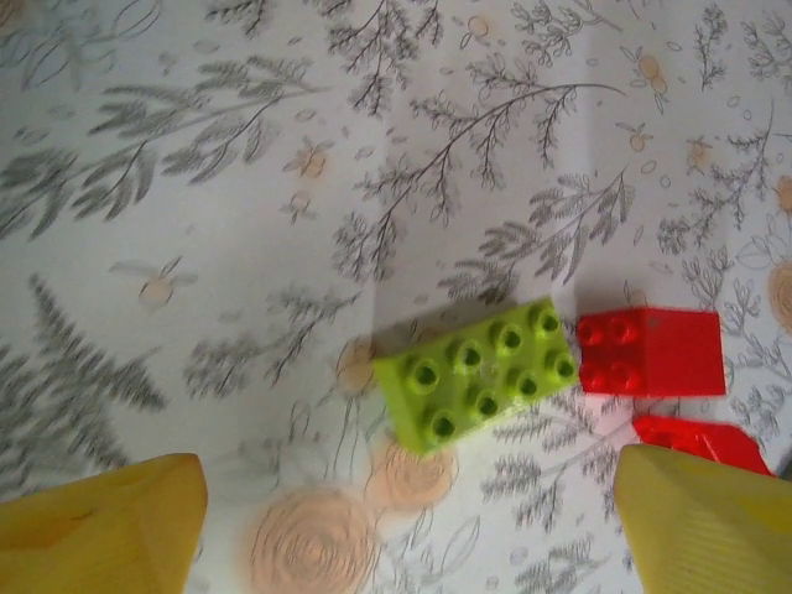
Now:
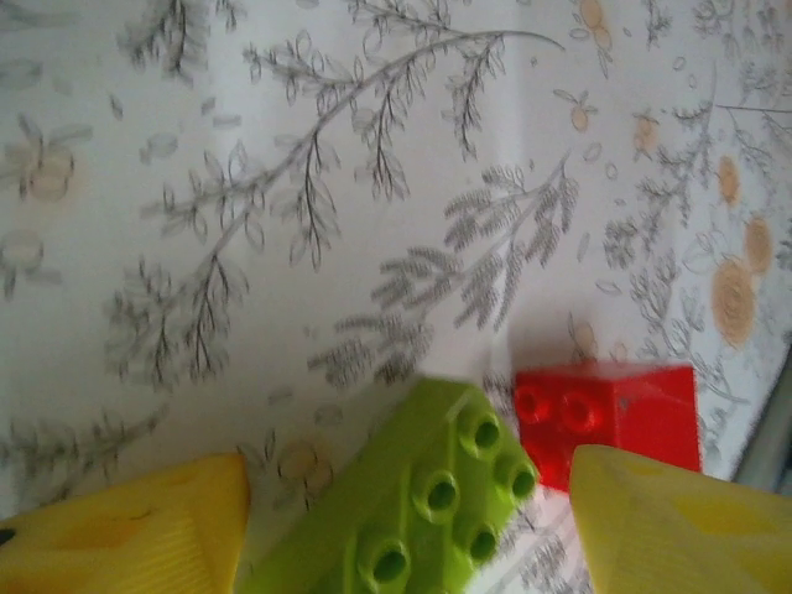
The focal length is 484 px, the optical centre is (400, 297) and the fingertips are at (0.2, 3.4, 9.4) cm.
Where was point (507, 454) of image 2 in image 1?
[557, 349]
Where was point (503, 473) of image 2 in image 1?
[551, 360]
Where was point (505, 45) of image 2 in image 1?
[577, 93]
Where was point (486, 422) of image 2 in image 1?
[549, 315]
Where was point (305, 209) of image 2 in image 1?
[440, 192]
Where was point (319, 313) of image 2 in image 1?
[446, 254]
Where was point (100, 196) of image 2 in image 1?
[336, 177]
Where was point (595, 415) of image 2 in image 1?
[631, 330]
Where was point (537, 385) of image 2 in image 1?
[594, 319]
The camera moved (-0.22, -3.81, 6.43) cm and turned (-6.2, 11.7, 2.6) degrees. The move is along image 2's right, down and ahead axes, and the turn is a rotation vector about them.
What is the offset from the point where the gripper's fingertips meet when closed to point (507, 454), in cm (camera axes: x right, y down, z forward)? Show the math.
In image 1: (557, 349)
Lens distortion: small
With the camera's turn undone = (557, 349) rotated by (6.2, -11.7, -2.6) degrees = (454, 291)
Shift in y = 291 - 454 = -163 px
Pixels from centre = 291 - 297 = -6 px
Depth = (focal length * move down - pixels from centre * move ahead) / shift = (484 * (-3.81) - (-6) * 6.43) / (-163) = (-1844.04 - (-38.58)) / (-163) = -1805.46 / (-163) = 11.1 cm
Right of the camera = (x - centre x) * depth / focal length = (507 - 400) * 11.1 / 484 = 2.5 cm
Down from the camera = (y - centre y) * depth / focal length = (454 - 297) * 11.1 / 484 = 3.6 cm
Offset = (right, down, depth) - fingertips = (2.5, 3.6, 11.1) - (0.2, 3.4, 9.4) = (2.3, 0.2, 1.7) cm
Between the fingers? maybe
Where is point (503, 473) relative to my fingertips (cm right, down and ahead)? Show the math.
In image 1: (551, 360)
Lens distortion: small
With the camera's turn undone = (551, 360) rotated by (6.2, -11.7, -2.6) degrees = (448, 301)
Shift in y = 301 - 473 = -172 px
Pixels from centre = 301 - 297 = 4 px
Depth = (focal length * move down - pixels from centre * move ahead) / shift = (484 * (-3.81) - 4 * 6.43) / (-172) = (-1844.04 - 25.72) / (-172) = -1869.76 / (-172) = 10.9 cm
Right of the camera = (x - centre x) * depth / focal length = (503 - 400) * 10.9 / 484 = 2.3 cm
Down from the camera = (y - centre y) * depth / focal length = (473 - 297) * 10.9 / 484 = 4.0 cm
Offset = (right, down, depth) - fingertips = (2.3, 4.0, 10.9) - (0.2, 3.4, 9.4) = (2.1, 0.6, 1.5) cm
Between the fingers? maybe
